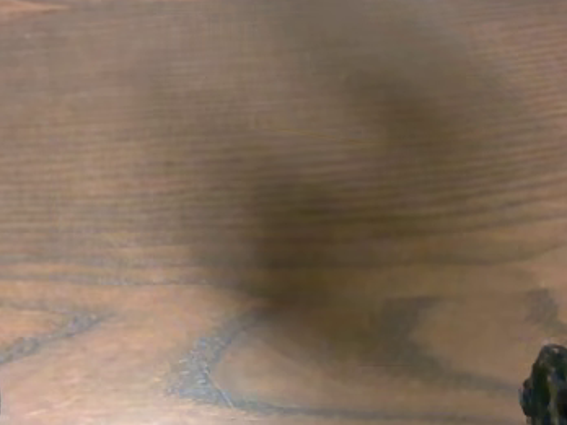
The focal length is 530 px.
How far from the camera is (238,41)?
0.30 metres

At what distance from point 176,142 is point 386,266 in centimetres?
12.7

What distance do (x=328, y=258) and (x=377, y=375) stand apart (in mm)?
60

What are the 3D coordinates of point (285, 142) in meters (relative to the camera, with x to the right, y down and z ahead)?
(0.001, -0.037, 0.284)

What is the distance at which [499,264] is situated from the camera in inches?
10.60

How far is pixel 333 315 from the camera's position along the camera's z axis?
257mm

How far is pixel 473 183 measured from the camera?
0.924ft

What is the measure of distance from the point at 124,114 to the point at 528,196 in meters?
0.22

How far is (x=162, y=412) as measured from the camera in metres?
0.24

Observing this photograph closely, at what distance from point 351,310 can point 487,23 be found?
0.19 m

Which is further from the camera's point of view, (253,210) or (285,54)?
(285,54)

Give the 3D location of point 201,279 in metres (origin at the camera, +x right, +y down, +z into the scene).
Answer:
(-0.041, 0.033, 0.259)

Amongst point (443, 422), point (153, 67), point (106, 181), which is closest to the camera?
point (443, 422)

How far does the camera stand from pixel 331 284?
0.26 m

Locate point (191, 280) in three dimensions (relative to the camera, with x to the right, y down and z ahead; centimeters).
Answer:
(-4.5, 3.4, 25.9)

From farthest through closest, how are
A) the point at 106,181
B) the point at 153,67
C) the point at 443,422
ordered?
the point at 153,67 > the point at 106,181 > the point at 443,422

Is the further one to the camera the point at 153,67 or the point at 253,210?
the point at 153,67

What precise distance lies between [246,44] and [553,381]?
0.830ft

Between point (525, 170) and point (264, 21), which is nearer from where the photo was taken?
point (525, 170)

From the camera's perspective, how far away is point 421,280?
0.26m

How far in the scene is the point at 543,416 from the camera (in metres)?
0.09

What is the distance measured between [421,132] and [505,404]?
14.1cm

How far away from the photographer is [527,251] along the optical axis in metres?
0.27
